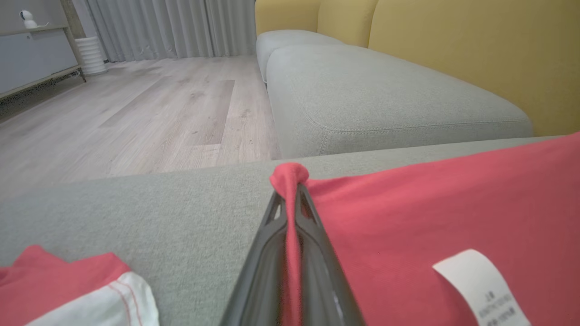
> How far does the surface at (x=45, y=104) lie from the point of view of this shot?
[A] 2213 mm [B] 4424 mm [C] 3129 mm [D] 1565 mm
[D] 1565 mm
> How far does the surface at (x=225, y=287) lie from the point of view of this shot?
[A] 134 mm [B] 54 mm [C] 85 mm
[A] 134 mm
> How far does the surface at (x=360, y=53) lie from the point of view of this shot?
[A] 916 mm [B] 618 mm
[A] 916 mm
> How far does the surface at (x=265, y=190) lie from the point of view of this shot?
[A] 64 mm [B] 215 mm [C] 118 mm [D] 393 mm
[B] 215 mm
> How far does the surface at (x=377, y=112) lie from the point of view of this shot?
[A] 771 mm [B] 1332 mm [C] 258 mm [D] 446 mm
[D] 446 mm
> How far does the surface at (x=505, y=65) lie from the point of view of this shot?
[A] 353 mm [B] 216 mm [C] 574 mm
[C] 574 mm
